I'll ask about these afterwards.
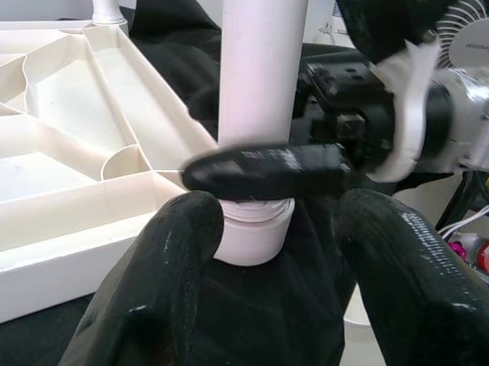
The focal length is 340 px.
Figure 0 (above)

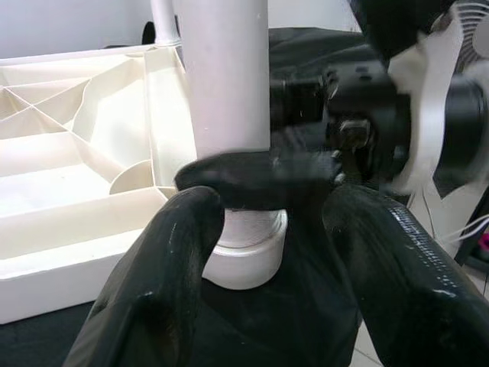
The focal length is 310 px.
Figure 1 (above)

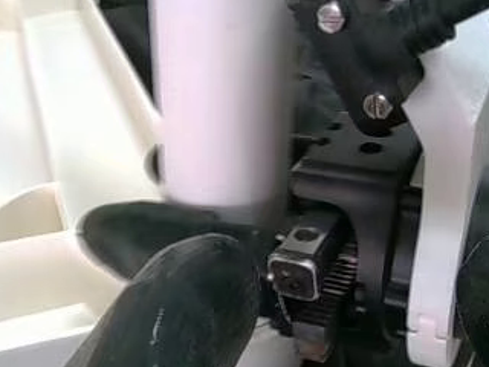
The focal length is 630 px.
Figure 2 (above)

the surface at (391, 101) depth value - 11.7 cm.
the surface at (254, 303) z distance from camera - 10.1 cm.
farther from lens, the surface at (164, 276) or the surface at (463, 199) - The surface at (463, 199).
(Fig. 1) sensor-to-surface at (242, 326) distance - 15.9 cm.
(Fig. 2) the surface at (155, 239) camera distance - 17.0 cm.
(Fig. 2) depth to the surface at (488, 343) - 8.7 cm.
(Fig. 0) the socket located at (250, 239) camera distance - 19.4 cm.
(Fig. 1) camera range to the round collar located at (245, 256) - 15.4 cm.
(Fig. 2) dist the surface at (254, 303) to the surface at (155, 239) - 7.3 cm.
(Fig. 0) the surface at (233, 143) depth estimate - 16.5 cm.
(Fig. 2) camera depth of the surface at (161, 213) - 17.5 cm.
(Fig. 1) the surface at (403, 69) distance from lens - 11.7 cm.
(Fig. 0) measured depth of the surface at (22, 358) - 14.8 cm.
